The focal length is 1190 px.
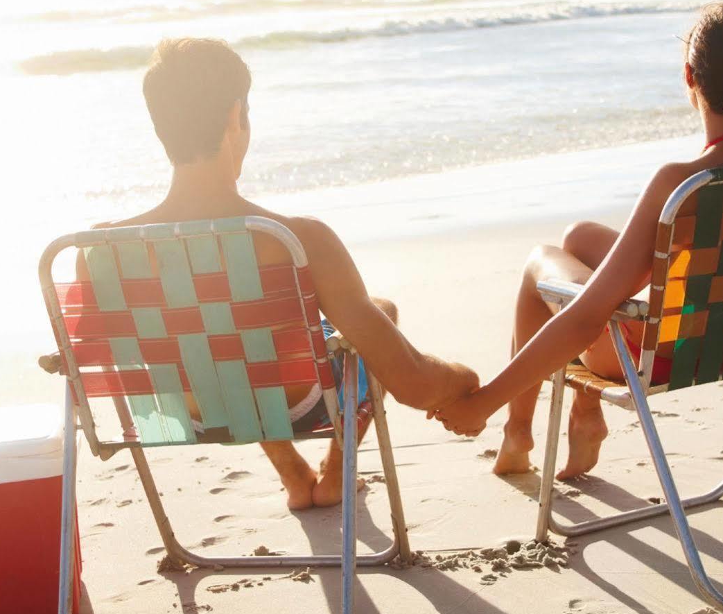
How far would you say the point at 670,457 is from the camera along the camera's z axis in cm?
373

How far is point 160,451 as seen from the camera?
4.05m

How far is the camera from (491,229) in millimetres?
6985

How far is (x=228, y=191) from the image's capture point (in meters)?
2.79

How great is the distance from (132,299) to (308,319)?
38cm

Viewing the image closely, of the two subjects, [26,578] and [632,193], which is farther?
[632,193]

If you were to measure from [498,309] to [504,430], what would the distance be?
5.73 feet

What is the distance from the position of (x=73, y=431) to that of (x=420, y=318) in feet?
9.24

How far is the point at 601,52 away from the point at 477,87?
14.8 feet

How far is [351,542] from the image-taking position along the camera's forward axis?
2.64 metres

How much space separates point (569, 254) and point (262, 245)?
3.57 ft

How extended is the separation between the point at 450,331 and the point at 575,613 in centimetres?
249

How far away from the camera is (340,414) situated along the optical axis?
2755mm

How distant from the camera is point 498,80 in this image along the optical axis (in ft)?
49.3

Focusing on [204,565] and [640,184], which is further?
[640,184]

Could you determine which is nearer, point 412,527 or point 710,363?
point 710,363

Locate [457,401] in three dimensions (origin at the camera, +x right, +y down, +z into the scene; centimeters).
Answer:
(25, 24, 305)

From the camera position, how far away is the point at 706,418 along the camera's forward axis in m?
3.99

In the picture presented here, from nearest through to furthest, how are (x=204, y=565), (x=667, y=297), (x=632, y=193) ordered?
(x=667, y=297), (x=204, y=565), (x=632, y=193)

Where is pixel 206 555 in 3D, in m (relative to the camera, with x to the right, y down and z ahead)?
(-0.42, 0.67, 3.32)

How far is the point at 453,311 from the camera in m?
5.50

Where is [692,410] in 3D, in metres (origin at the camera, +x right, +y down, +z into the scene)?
(1.14, 0.36, 4.07)

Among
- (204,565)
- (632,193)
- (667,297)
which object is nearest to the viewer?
(667,297)
